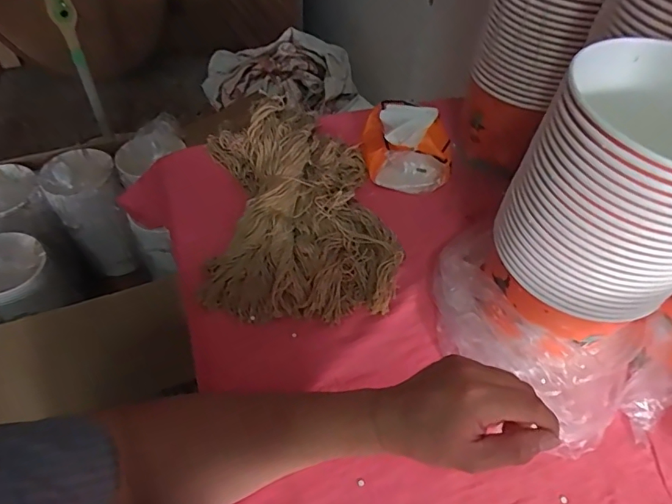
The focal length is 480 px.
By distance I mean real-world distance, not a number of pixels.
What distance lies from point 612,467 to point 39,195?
120.4cm

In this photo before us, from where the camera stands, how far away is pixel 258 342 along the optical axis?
53.4cm

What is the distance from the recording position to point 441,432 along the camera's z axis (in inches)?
14.67

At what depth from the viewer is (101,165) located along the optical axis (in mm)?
1173

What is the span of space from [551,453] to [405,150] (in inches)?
16.24

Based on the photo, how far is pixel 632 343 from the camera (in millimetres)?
450

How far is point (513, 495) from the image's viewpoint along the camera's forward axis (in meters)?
0.445

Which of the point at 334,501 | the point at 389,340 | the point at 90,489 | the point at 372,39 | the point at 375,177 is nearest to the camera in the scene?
the point at 90,489

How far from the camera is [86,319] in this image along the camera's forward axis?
0.899 m

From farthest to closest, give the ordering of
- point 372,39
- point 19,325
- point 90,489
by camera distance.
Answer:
point 372,39 > point 19,325 > point 90,489

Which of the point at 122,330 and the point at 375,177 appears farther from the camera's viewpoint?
the point at 122,330

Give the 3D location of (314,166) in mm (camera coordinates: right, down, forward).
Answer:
(-31, -119, 665)

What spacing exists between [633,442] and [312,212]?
425 millimetres

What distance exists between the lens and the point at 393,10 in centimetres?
112.4

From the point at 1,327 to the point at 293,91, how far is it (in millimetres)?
830

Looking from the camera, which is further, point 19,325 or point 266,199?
point 19,325

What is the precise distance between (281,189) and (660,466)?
0.499m

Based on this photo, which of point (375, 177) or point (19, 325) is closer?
point (375, 177)

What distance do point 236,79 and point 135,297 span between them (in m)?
0.643

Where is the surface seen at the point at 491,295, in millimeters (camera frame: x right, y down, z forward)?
(155, 43, 476)

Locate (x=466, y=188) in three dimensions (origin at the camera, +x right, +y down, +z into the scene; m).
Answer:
(0.198, -0.096, 0.722)

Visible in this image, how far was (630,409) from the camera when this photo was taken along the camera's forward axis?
484 millimetres

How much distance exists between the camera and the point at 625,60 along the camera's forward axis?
0.388 meters
